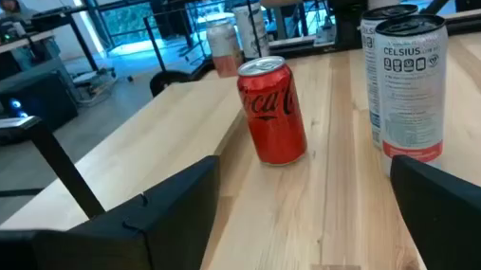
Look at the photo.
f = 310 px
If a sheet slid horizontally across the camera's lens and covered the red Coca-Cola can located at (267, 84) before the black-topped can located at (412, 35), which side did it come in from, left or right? Left
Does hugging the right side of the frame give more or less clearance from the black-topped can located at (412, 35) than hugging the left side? Less
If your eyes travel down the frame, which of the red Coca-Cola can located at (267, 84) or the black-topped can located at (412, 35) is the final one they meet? The red Coca-Cola can
